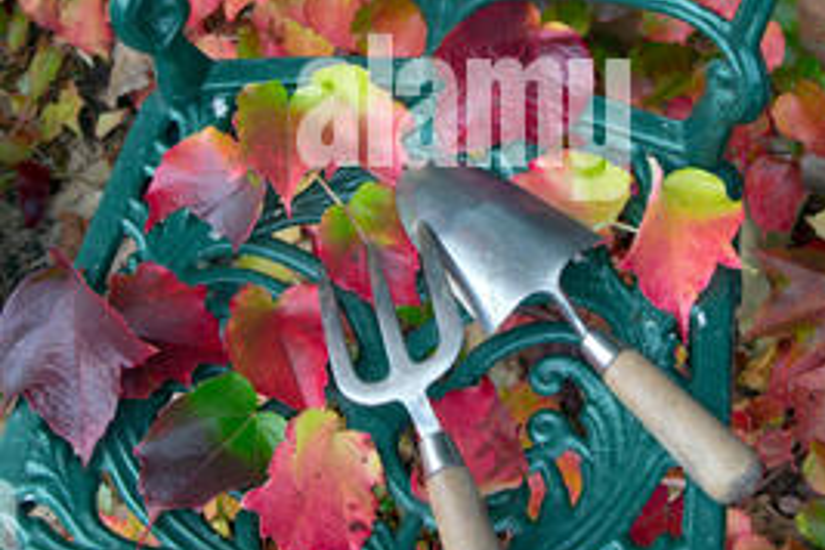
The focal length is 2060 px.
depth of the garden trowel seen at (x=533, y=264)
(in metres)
1.21
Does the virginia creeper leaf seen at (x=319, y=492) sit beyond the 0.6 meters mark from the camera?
Yes
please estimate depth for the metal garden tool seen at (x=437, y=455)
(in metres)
1.14
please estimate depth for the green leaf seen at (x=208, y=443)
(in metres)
1.20
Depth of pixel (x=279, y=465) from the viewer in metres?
1.20
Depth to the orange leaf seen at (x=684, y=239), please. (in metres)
1.27
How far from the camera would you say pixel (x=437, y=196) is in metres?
1.27
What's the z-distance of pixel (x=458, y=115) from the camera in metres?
1.34
